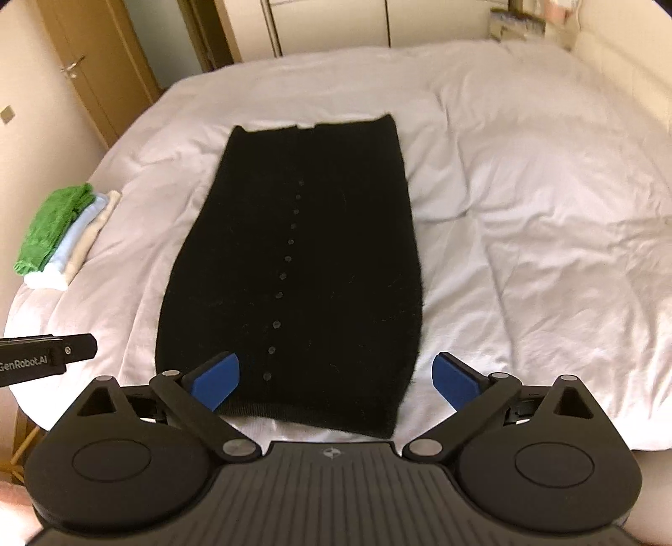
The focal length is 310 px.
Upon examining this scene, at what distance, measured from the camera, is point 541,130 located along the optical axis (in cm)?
49.8

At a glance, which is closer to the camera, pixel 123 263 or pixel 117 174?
pixel 123 263

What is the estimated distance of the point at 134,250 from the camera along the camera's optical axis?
54.1 centimetres

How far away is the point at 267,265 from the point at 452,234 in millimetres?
288

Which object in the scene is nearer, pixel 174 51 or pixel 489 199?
pixel 489 199

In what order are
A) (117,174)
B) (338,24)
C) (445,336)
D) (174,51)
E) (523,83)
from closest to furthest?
(445,336) < (523,83) < (117,174) < (338,24) < (174,51)

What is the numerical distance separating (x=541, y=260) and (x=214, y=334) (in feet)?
1.647

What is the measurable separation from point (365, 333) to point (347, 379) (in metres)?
0.061

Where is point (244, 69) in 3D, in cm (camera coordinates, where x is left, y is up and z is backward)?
(39.3, 94.3, -107.2)

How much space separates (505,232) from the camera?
1.523 ft

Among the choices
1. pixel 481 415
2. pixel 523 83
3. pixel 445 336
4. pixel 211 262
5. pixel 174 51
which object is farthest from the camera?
pixel 174 51

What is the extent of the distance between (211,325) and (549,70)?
1113mm

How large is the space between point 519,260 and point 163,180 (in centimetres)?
77.8

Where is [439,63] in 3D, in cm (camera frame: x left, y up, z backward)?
(-35.2, 76.1, -82.2)

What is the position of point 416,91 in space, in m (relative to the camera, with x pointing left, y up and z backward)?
(-0.229, 0.555, -0.744)

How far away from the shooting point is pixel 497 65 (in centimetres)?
67.0

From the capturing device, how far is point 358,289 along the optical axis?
414mm

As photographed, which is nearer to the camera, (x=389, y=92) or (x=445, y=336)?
(x=445, y=336)

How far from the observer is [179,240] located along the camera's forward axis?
0.530 m

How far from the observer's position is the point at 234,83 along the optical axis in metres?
0.974

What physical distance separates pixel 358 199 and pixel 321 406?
1.095ft

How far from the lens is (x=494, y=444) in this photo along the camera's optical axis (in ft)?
0.180

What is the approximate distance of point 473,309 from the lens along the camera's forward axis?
385 mm
